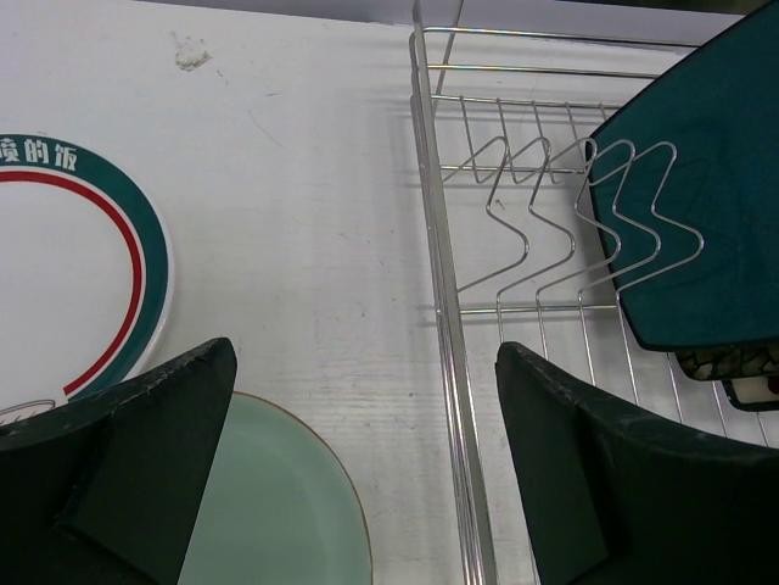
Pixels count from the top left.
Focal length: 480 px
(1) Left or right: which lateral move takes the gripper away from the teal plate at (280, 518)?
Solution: Right.
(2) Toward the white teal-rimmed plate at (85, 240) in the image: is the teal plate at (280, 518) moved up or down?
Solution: Up.
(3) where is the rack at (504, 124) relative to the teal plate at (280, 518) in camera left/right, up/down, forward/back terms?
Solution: 15.9 cm right; 26.8 cm up; 11.0 cm forward.
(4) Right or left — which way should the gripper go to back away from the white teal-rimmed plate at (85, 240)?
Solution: Right.
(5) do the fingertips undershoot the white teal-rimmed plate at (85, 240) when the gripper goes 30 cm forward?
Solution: No.
